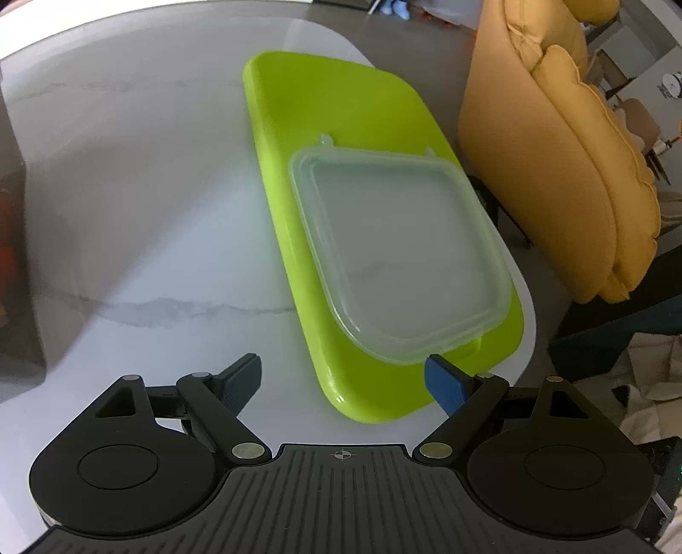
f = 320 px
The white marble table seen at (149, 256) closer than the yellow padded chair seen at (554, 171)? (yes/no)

yes

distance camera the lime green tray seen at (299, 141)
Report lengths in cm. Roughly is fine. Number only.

24

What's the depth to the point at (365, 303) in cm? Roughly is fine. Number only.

23

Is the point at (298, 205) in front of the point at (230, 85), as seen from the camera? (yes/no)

yes

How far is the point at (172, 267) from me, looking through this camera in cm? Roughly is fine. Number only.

20

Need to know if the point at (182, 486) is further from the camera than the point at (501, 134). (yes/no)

no

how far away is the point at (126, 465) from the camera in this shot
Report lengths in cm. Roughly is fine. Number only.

5

